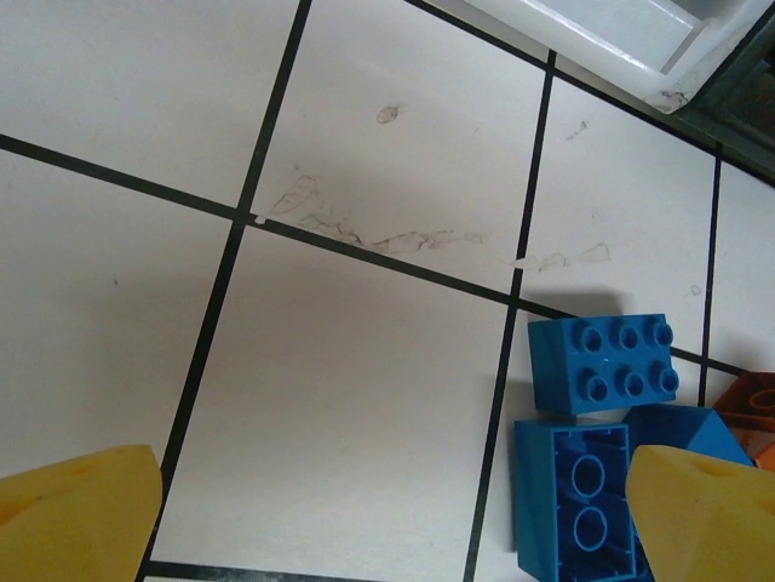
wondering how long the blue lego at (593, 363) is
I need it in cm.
5.0 cm
